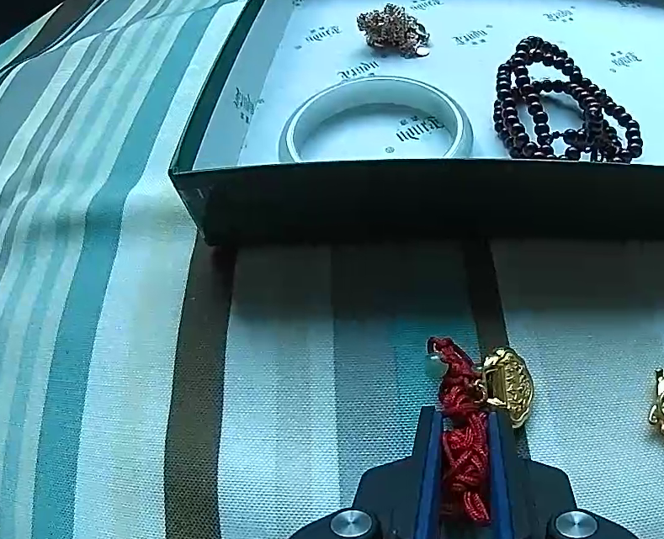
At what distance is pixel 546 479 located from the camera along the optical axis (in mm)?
85

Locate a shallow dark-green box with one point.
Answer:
[548,221]

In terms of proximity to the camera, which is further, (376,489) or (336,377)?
(336,377)

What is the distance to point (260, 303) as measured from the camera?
0.158 metres

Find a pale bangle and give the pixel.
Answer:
[375, 126]

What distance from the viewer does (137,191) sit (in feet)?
0.637

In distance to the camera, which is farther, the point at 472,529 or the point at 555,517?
the point at 472,529

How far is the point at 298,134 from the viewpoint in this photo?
0.187 meters

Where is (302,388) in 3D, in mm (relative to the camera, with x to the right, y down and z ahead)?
(-9, 32, 140)

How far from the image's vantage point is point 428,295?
0.492 ft

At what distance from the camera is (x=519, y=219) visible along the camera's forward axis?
14.7cm

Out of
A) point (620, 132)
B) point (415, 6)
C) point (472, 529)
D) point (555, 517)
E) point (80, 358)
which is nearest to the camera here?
point (555, 517)

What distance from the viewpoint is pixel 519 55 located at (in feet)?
0.588

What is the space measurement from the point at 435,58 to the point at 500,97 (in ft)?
0.184

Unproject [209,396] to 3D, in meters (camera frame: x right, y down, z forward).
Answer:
(-0.036, 0.035, 0.142)

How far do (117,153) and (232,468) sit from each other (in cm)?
15.0

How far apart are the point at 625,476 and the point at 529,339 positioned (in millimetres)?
47

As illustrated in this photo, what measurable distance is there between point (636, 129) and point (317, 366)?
0.445 feet

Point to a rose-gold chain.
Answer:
[391,28]

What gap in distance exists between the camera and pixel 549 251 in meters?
0.153
